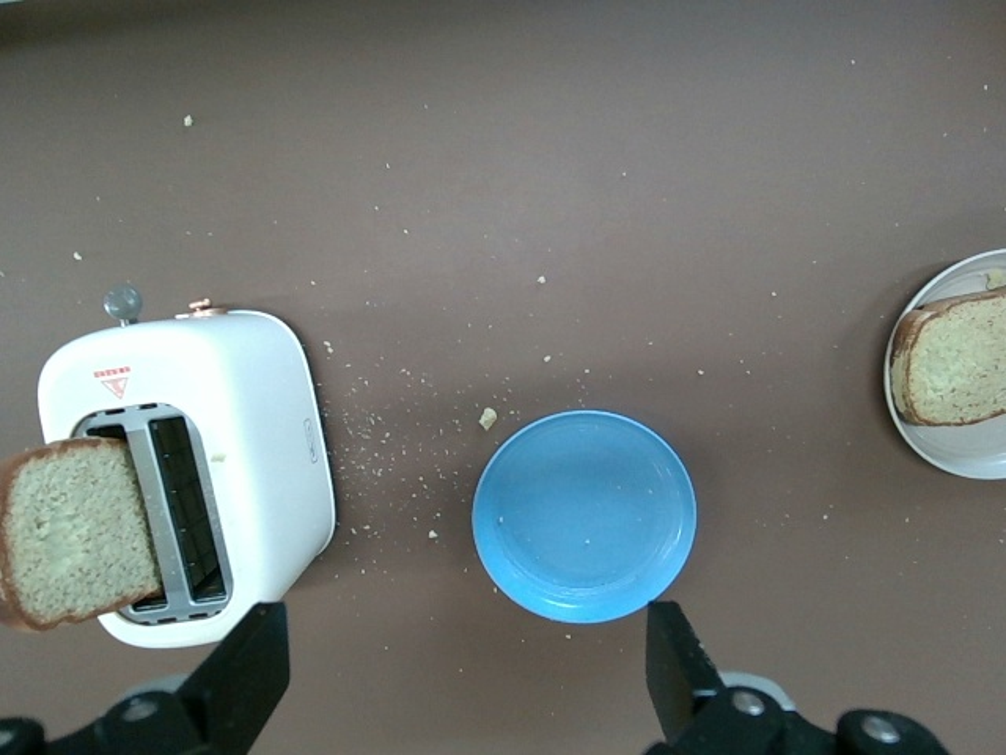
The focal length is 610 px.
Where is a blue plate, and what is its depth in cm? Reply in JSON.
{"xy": [585, 499], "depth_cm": 55.5}
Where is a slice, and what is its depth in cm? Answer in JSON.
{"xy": [79, 562], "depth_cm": 35.6}
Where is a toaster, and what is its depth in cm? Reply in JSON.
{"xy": [208, 389], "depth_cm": 38.8}
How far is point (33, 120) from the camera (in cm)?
51.8
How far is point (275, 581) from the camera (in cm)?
42.8
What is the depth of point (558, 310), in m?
0.536
